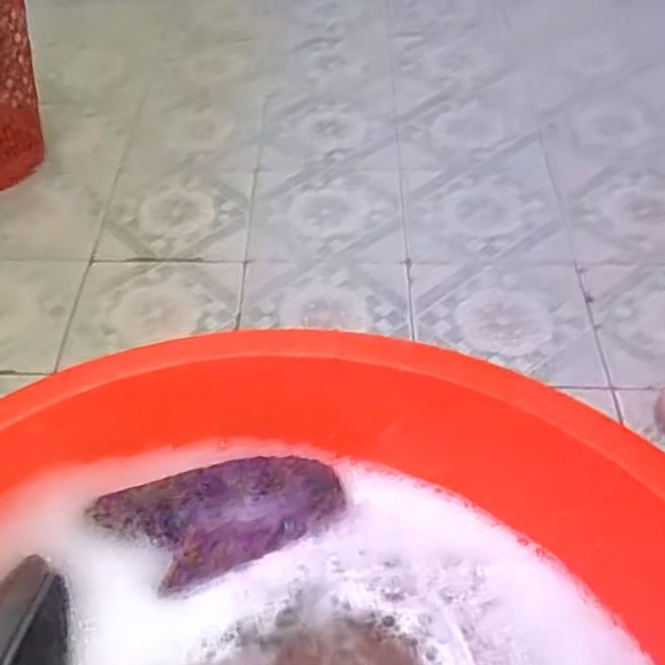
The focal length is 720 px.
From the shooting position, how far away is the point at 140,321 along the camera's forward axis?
85.1 centimetres

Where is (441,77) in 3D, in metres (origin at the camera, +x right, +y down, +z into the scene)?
(0.164, -0.397, 1.312)

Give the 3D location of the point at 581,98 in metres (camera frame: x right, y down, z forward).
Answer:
(0.391, -0.360, 1.340)

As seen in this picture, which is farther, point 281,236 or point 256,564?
point 281,236

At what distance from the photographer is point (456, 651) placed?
52.1 cm

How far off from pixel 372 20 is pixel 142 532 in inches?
46.03

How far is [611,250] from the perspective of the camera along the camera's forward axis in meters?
0.991

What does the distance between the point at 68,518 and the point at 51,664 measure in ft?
0.412

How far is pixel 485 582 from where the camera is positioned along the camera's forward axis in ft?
1.837

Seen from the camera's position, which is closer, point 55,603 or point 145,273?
point 55,603

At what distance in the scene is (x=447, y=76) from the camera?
1.314 m

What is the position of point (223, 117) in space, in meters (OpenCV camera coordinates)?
(-0.190, -0.342, 1.265)

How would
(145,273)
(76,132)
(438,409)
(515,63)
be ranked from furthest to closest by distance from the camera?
(515,63) → (76,132) → (145,273) → (438,409)

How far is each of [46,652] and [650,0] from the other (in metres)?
1.547

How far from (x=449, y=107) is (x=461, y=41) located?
0.206 meters

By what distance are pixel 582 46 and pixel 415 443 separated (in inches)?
40.88

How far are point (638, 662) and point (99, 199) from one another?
88.8 cm

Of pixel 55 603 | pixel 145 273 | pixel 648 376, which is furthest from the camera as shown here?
pixel 145 273

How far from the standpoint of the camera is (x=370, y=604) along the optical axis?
54.0 cm

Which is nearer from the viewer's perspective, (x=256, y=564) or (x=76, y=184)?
(x=256, y=564)

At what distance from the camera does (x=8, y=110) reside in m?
0.989

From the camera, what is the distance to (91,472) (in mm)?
572

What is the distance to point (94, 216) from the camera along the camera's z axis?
40.27 inches
